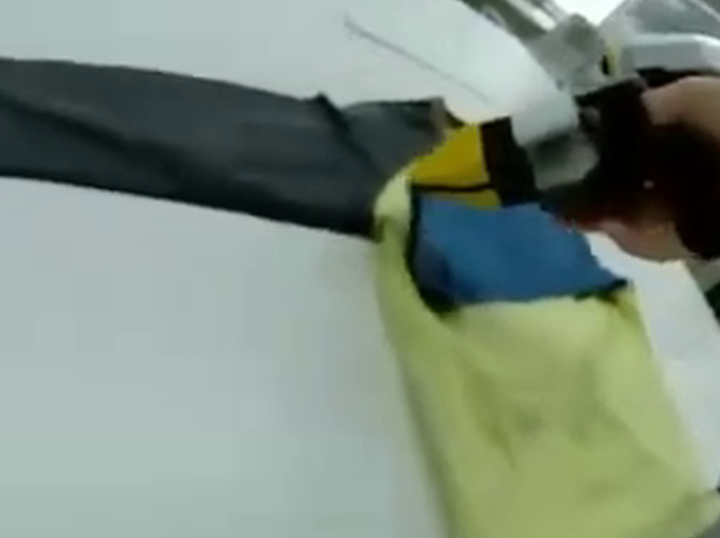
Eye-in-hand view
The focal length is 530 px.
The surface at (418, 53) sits 64 centimetres from the camera.
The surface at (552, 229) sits 48 centimetres from the camera.
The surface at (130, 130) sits 25 centimetres from the camera.
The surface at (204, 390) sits 19 centimetres from the camera.
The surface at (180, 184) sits 25 centimetres from the camera.
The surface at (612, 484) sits 29 centimetres from the camera.
